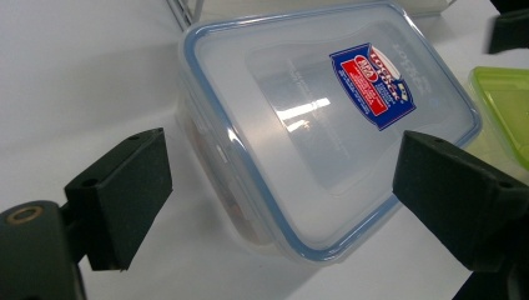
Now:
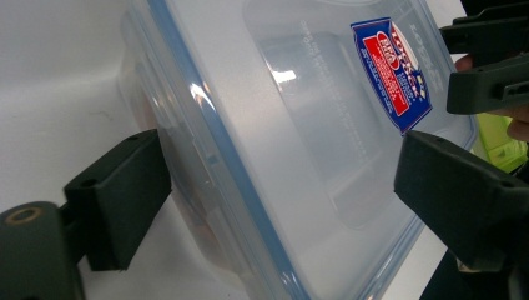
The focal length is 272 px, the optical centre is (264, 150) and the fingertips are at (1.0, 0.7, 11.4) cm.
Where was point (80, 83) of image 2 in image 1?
[153, 117]
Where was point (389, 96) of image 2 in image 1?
[366, 102]
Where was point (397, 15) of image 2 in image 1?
[378, 40]
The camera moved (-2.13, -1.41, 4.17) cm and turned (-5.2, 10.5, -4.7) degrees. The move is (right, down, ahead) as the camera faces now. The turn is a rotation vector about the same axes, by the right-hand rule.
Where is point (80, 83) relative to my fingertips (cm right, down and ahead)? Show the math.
Same point in image 1: (153, 117)
Lens distortion: small, but the point shifts too little to triangulate reliably
Depth ~ 11.1 cm
Right of the camera = (x - centre x) * depth / focal length = (80 - 264) * 11.1 / 272 = -7.5 cm
Down from the camera = (y - centre y) * depth / focal length = (83 - 150) * 11.1 / 272 = -2.7 cm
From the fingertips = (right, down, depth) - fingertips = (-7.5, -2.7, 11.1) - (1.0, 0.7, 11.4) = (-8.5, -3.4, -0.3) cm
Between the fingers? no
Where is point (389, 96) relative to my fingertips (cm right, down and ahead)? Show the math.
Same point in image 1: (366, 102)
Lens distortion: small
Corrected for the turn = (366, 102) rotated by (5.2, -10.5, 4.7) degrees = (318, 85)
Parallax in x = 318 - 389 = -71 px
Pixels from centre = 318 - 264 = 54 px
Depth = (focal length * move right - pixels from centre * move ahead) / parallax = (272 * (-2.13) - 54 * 4.17) / (-71) = (-579.36 - 225.18) / (-71) = -804.54 / (-71) = 11.3 cm
Right of the camera = (x - centre x) * depth / focal length = (389 - 264) * 11.3 / 272 = 5.2 cm
Down from the camera = (y - centre y) * depth / focal length = (96 - 150) * 11.3 / 272 = -2.2 cm
From the fingertips = (right, down, depth) - fingertips = (5.2, -2.2, 11.3) - (1.0, 0.7, 11.4) = (4.2, -2.9, -0.1) cm
Between the fingers? no
